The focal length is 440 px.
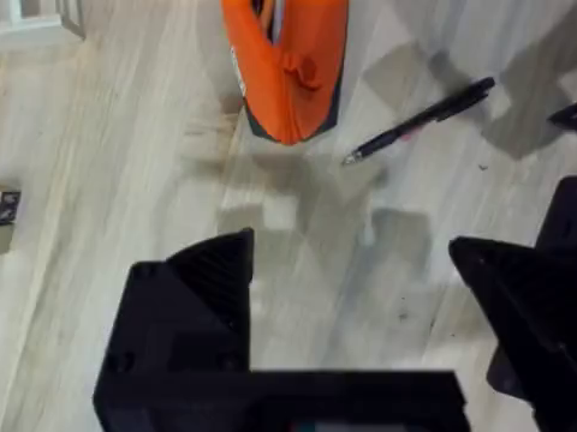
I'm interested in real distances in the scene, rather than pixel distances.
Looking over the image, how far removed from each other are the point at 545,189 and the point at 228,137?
28.5cm

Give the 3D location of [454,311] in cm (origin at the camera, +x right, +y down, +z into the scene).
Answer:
(15.1, 8.7, 41.2)

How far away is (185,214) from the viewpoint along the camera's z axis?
1.333ft

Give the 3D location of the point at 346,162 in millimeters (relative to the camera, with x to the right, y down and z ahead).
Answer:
(52, -48, 403)

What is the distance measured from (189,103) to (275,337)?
0.234 meters

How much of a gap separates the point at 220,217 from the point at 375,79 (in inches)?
7.39

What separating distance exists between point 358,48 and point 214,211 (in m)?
0.196

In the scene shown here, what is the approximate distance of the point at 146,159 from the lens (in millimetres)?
403

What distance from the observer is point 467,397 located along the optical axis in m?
0.417

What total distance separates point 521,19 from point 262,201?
10.77 inches

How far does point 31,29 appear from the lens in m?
0.358

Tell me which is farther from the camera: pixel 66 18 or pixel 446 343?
pixel 446 343

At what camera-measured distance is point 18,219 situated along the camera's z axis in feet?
1.333

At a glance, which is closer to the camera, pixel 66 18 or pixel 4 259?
pixel 66 18

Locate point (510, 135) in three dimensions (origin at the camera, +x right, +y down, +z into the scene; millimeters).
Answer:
(194, -71, 404)

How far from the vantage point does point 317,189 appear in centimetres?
40.6

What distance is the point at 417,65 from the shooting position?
400mm

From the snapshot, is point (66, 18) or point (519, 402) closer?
point (66, 18)

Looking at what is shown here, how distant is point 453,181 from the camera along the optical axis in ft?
1.332

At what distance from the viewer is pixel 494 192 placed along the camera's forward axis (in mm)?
407
